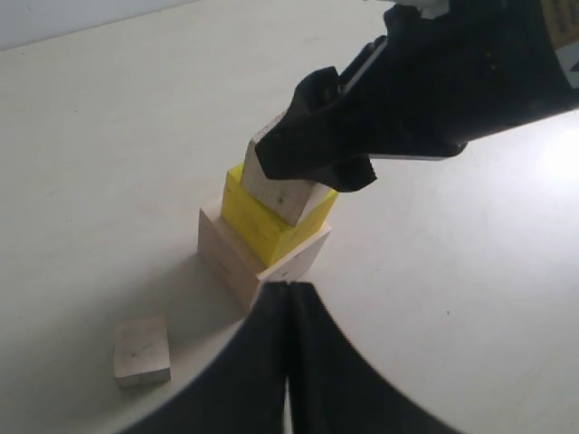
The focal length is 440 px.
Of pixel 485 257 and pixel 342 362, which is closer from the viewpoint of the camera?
pixel 342 362

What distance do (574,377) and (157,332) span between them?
38.8cm

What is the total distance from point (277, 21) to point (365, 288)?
0.417 metres

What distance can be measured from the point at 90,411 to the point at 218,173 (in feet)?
0.813

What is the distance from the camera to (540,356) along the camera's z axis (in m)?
0.432

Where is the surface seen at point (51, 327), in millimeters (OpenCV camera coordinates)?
(-193, 107, 367)

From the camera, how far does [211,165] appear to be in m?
0.487

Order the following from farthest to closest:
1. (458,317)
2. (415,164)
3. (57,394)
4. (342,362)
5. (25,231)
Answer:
(415,164) > (458,317) > (25,231) > (57,394) > (342,362)

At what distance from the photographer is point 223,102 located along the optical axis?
54.3 cm

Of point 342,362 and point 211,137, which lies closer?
point 342,362

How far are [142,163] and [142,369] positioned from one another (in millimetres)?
223

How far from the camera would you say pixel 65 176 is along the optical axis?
0.448 metres

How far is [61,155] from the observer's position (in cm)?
46.1

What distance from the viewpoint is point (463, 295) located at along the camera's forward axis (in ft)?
1.491

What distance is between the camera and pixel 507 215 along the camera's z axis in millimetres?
525

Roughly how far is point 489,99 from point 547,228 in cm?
44.3

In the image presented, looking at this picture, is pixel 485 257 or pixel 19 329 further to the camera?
pixel 485 257

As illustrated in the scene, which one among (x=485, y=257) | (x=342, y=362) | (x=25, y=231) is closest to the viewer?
(x=342, y=362)

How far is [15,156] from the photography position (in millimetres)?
450

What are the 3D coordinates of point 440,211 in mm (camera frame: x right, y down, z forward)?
(174, 17, 510)

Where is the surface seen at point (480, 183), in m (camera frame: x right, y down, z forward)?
(0.235, -0.015, 0.546)

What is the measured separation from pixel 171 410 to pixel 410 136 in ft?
0.477

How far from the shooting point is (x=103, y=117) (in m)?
0.498
